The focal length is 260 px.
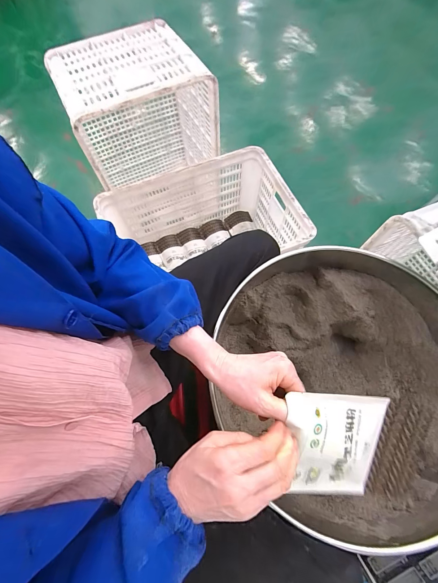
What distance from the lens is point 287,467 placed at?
26.7cm

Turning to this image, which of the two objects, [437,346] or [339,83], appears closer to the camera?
[437,346]

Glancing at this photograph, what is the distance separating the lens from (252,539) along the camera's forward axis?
362 millimetres

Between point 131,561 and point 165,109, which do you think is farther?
point 165,109

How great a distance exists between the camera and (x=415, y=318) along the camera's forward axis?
59.1cm

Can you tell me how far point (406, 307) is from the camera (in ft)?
1.95

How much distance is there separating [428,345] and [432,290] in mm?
137

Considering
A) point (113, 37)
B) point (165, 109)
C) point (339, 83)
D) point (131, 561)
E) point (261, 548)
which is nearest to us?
point (131, 561)

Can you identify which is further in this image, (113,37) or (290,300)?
(113,37)

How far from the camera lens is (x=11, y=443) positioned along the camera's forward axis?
0.20 meters

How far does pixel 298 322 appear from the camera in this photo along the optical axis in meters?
0.67

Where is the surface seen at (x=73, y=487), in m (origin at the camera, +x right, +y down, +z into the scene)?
(-0.155, 0.209, 0.279)

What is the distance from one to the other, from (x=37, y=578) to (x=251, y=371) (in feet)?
0.89

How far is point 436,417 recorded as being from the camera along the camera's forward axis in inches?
21.24

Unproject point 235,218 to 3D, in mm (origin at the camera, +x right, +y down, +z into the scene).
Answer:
(75, -341, 1217)

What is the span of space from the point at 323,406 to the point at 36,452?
29.7 centimetres

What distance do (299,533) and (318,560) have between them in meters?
0.03

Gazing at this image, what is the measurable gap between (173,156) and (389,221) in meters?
1.05

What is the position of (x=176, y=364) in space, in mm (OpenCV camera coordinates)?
(-118, 203, 729)

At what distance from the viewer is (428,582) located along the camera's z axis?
0.43 m

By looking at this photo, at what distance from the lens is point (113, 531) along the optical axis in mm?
259

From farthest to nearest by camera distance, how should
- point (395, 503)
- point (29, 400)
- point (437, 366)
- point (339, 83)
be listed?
point (339, 83) → point (437, 366) → point (395, 503) → point (29, 400)

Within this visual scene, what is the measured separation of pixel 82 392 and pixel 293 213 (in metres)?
0.82
